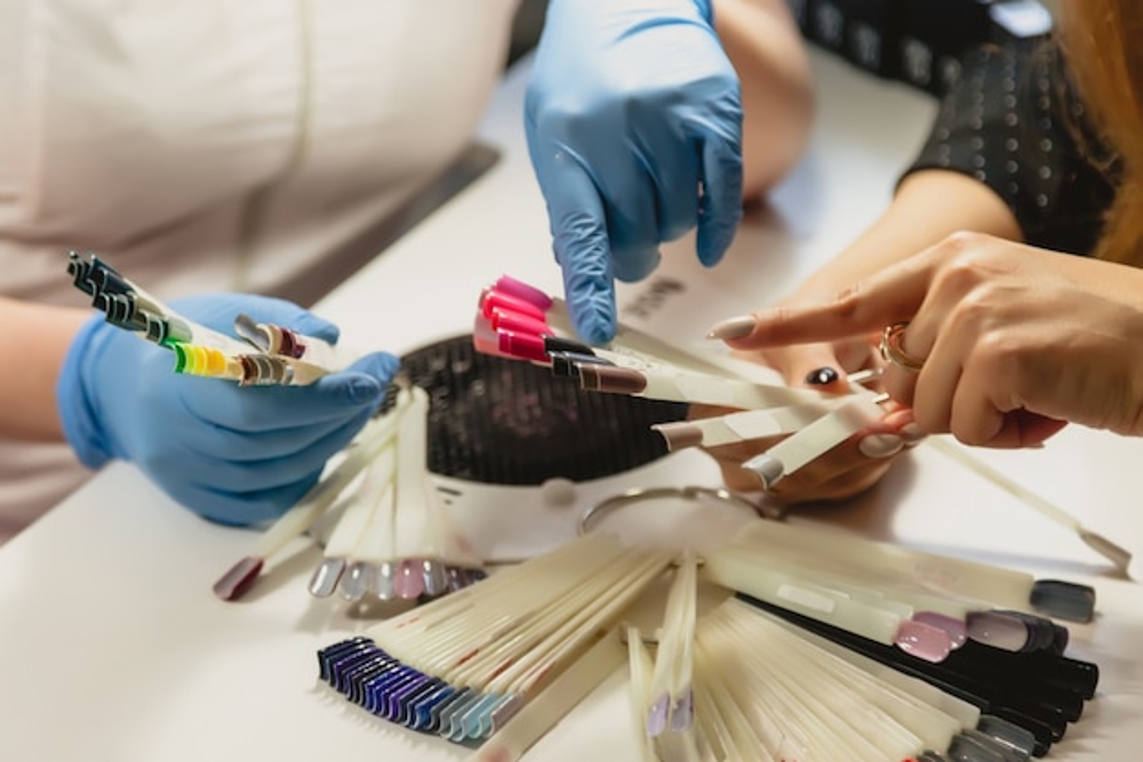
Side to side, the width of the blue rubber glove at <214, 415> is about 9 cm.
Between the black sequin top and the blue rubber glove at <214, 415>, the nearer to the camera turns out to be the blue rubber glove.
